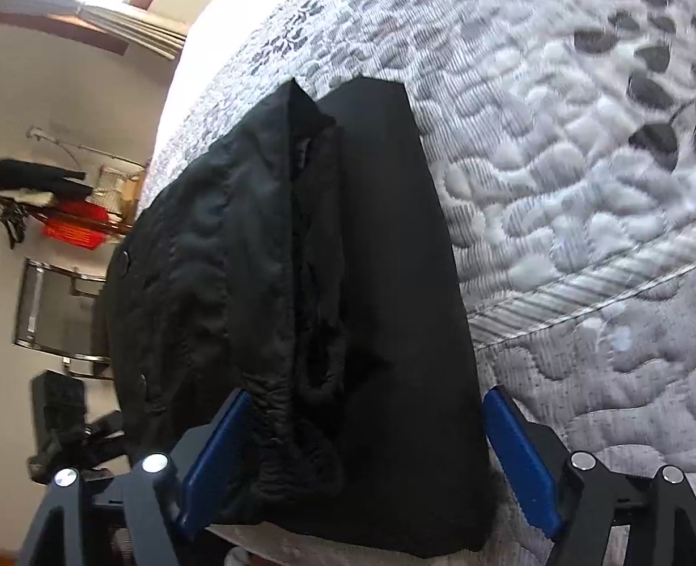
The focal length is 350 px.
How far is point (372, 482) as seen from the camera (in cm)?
11.8

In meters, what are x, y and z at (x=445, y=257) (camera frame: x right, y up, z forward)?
(0.038, 0.010, 0.132)

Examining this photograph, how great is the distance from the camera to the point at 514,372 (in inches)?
5.00

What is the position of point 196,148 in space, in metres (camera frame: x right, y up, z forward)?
(-0.247, 0.219, 0.500)

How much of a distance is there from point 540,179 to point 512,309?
0.057m

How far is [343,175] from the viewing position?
146 millimetres

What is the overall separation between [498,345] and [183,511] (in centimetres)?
12.9

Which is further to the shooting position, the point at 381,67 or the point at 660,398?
the point at 381,67

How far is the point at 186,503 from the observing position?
0.063 m

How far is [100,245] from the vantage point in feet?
6.180

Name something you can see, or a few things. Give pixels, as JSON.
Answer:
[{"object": "chair", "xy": [57, 308]}]

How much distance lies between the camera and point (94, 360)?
1.454 metres

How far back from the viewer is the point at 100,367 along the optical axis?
1.642 metres

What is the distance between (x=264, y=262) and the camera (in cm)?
11.8

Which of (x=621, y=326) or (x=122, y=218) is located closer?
(x=621, y=326)

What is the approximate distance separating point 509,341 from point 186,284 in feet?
0.469

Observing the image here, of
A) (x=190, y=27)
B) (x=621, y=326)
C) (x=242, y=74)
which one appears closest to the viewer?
(x=621, y=326)

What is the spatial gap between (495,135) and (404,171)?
0.050 m
